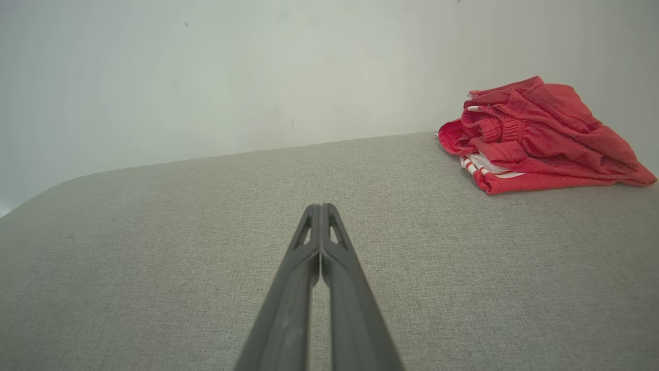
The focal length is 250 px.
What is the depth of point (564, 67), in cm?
53.4
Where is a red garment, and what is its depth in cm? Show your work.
Position in the image: (527, 124)
Edge pixels: (543, 83), (548, 188)
Apparent size = √((548 - 543)² + (188 - 83)²) = 105 px
Actual size ≈ 10.7 cm
Distance = focal length × actual size / apparent size = 250 × 10.7 / 105 = 25.5 cm
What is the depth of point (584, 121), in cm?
24.9
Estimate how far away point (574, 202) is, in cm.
24.5
